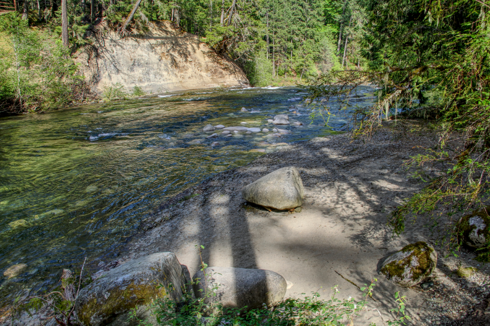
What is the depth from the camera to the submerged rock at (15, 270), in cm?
414.1
